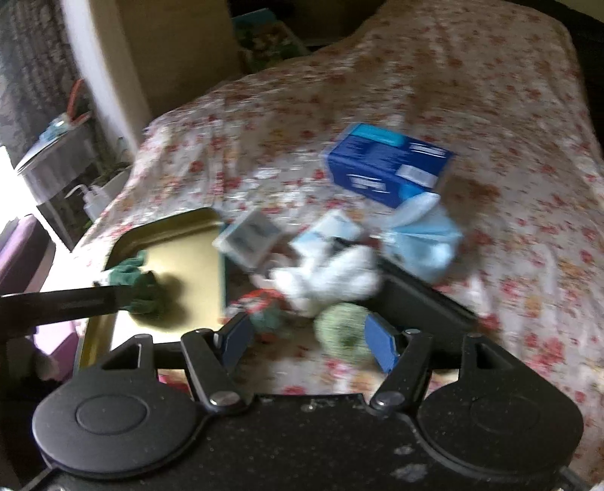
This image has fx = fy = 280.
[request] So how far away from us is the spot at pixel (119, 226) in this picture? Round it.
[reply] 0.46 m
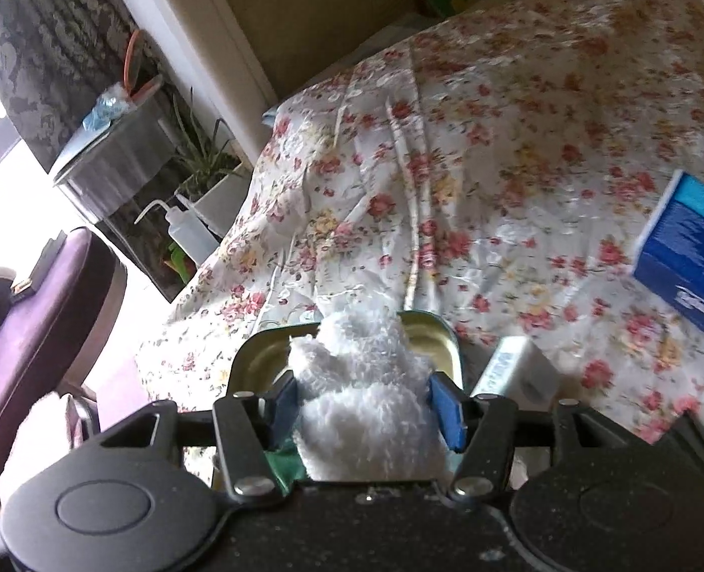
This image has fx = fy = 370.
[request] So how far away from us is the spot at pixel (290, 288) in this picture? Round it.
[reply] 0.39 m
